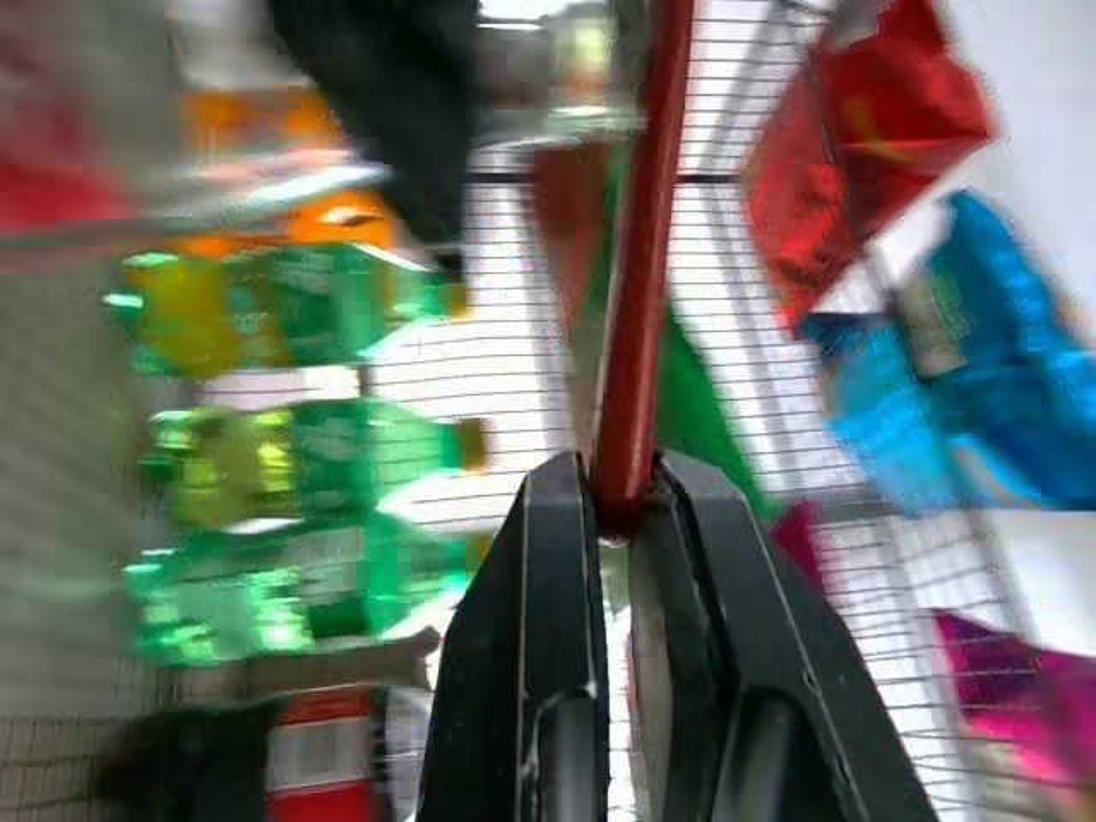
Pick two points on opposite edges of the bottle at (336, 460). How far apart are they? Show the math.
True size ≈ 15.8 cm
Endpoints: (150, 472), (485, 451)
Apparent size = √((485 - 150)² + (472 - 451)²) = 336 px
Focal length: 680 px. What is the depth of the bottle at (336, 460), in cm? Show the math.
Distance = focal length · true size / apparent size = 680 · 15.8 / 336 = 32.0 cm
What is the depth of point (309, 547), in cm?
29.0
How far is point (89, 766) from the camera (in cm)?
24.7
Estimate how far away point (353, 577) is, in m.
0.284
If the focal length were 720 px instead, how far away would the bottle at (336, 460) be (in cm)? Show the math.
Distance = focal length · true size / apparent size = 720 · 15.8 / 336 = 33.9 cm
